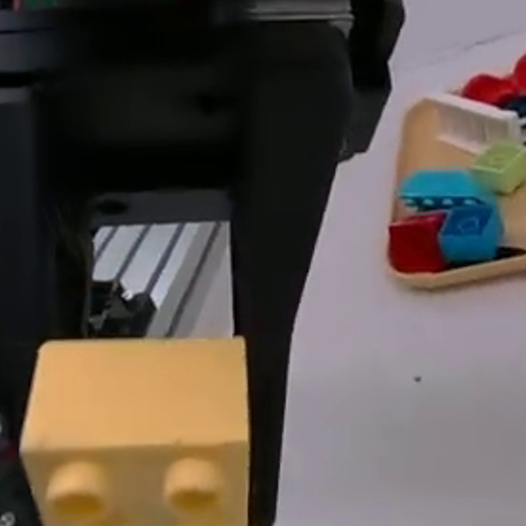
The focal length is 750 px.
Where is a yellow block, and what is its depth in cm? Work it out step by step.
Position in the image: (136, 427)
Edge pixels: (23, 457), (246, 454)
Apparent size = sqrt((246 - 23)**2 + (457 - 454)**2) = 223 px
Physical size ~ 3.0 cm
Distance from the camera = focal length * physical size / apparent size = 750 * 3.0 / 223 = 10.1 cm
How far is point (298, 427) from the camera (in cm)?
43.6
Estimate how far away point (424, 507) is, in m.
0.356
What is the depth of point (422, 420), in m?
0.401
